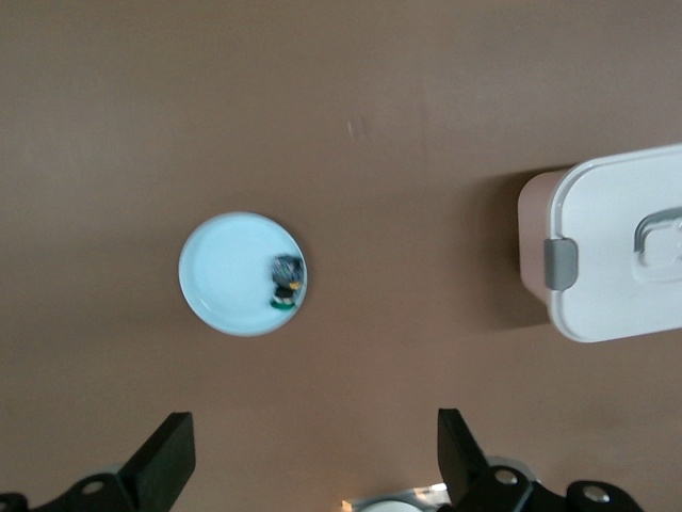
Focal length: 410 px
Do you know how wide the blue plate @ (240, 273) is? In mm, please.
about 187 mm

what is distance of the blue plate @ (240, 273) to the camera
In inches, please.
about 24.6 in

